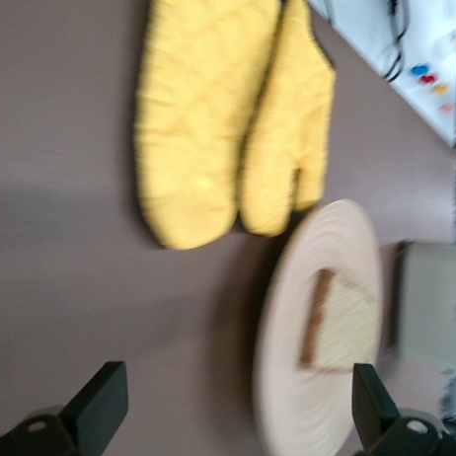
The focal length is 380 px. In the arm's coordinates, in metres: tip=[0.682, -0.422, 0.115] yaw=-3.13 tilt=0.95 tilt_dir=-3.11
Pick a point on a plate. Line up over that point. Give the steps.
Plate: pixel (289, 414)
Spot straight below the gripper: (89, 337)
Gap right in the image ≈ 0.217 m
Gap up in the image ≈ -0.146 m
Image right, in the arm's axes = (cos(yaw), sin(yaw)) = (cos(-3.13), sin(-3.13)) = (-1.000, -0.012)
Image up, in the arm's axes = (-sin(yaw), cos(yaw)) = (0.012, -1.000)
Move = gap right · image right + gap up · image up = 0.217 · (-1.000, -0.012) + (-0.146) · (0.012, -1.000) = (-0.219, 0.143) m
Target = tip + move = (0.682, -0.422) + (-0.219, 0.143) = (0.463, -0.279) m
Distance to move = √((-0.219)² + 0.143²) = 0.262 m
Lined up to begin with (within 0.02 m)? 0.262 ≥ 0.02, so no
